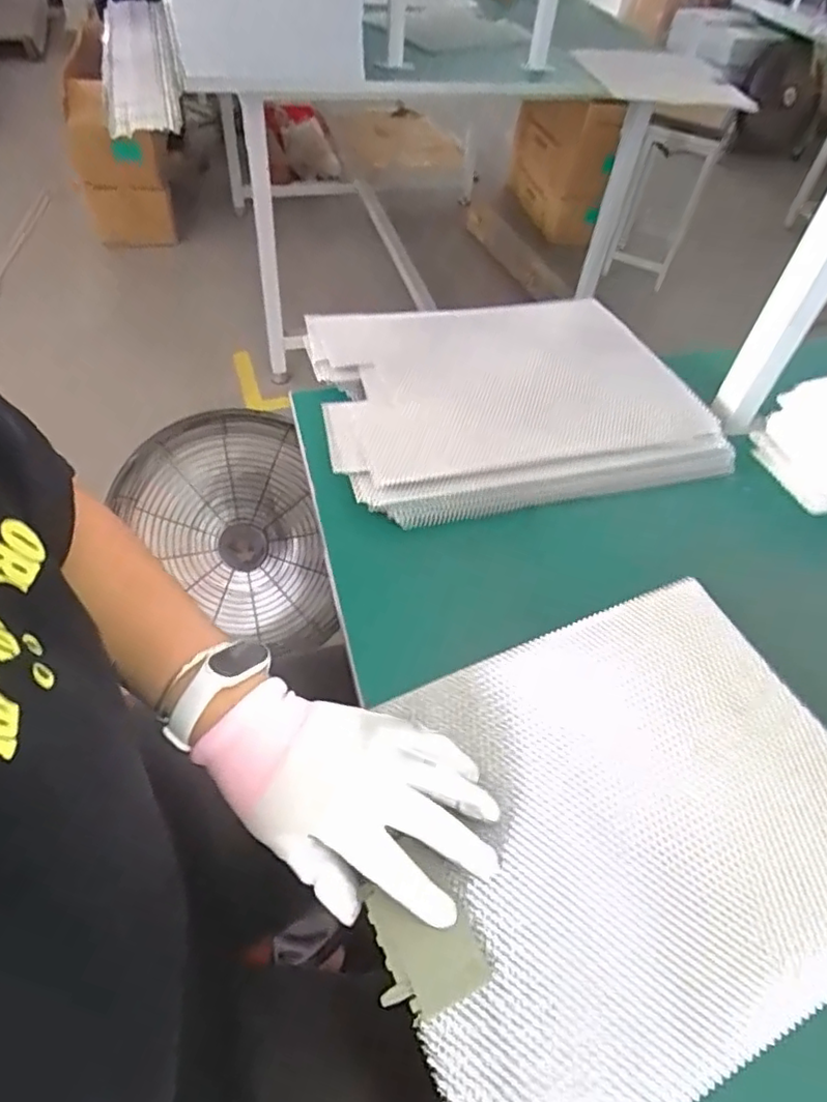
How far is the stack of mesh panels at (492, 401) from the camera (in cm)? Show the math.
Edges: (328, 449), (720, 424)
True size ≈ 38.7 cm
Size in the image = sqrt((720 - 328)^2 + (449 - 424)^2) = 393 px
Focal length ≈ 640 px
Distance from the camera = focal length * true size / size in the image = 640 * 38.7 / 393 = 63.0 cm
